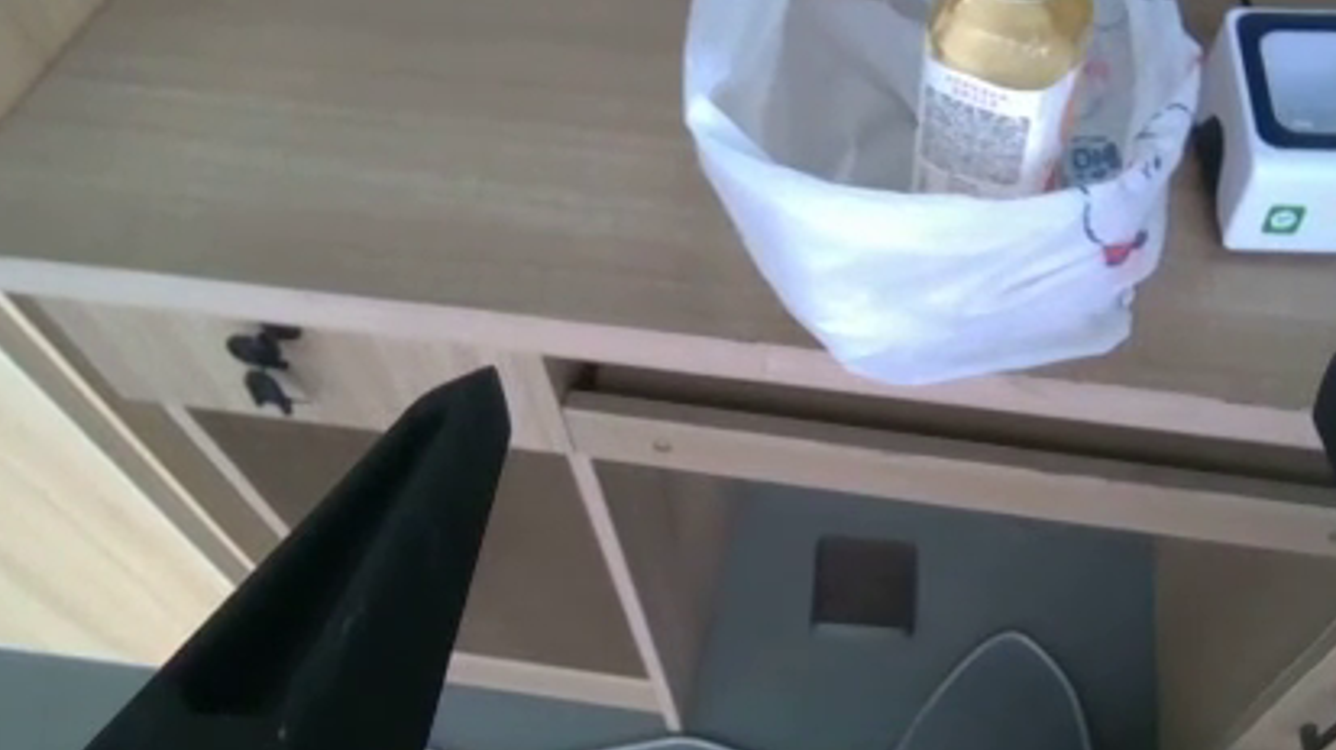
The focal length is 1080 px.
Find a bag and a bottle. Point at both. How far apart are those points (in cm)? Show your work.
Bag: at (949, 289), depth ≈ 42.2 cm
Bottle: at (1014, 17), depth ≈ 40.2 cm
Gap across the image ≈ 10.2 cm
Depth gap = 42.2 - 40.2 = 2.0 cm
Straight-line distance = sqrt(gap across the image^2 + depth gap^2) = sqrt(10.2^2 + 2.0^2) = 10.4 cm
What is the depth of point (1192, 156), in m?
0.57
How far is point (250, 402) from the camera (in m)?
0.63
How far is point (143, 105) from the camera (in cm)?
58.4
